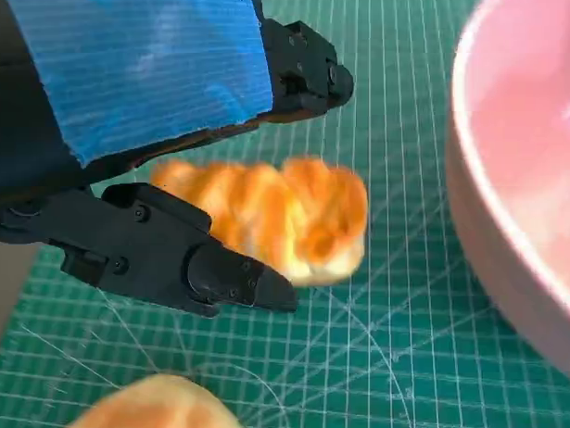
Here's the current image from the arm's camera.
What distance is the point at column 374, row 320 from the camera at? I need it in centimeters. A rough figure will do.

About 18 centimetres

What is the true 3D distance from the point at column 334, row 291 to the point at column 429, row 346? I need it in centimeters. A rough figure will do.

About 5 centimetres

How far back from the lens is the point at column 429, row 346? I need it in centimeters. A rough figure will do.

About 17 centimetres

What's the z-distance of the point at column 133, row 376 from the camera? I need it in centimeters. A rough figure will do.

About 18 centimetres

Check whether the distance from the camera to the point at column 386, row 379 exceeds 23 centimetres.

No

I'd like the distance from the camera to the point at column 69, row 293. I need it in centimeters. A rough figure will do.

About 20 centimetres

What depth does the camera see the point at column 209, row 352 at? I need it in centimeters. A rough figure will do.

About 18 centimetres

